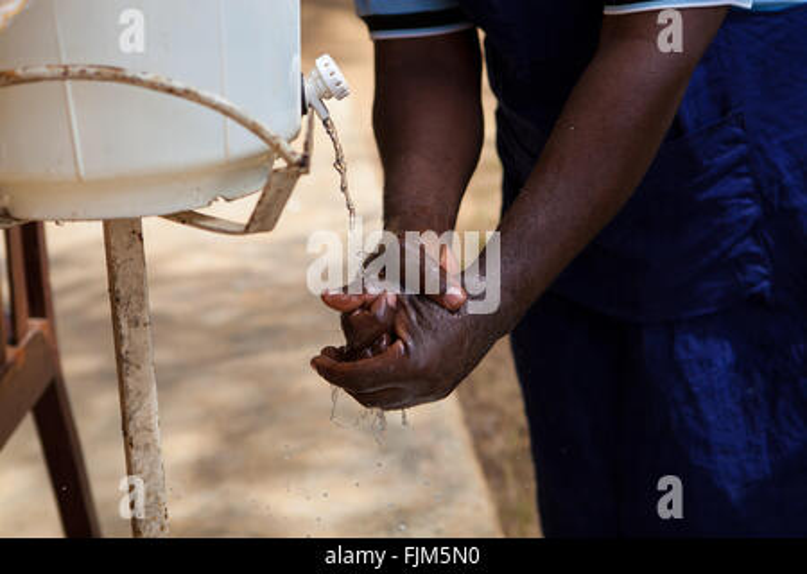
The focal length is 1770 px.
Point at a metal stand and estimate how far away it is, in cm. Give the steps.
Pixel: (137, 373)
Edges: (122, 219), (151, 535)
Size in the image = sqrt((151 - 122)^2 + (535 - 219)^2) = 317 px
Real size ≈ 30.0 cm
Depth = focal length * real size / size in the image = 1770 * 30.0 / 317 = 167.5 cm
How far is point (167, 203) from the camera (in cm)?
150.5
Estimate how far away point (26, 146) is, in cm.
145.6
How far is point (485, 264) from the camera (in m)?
1.746
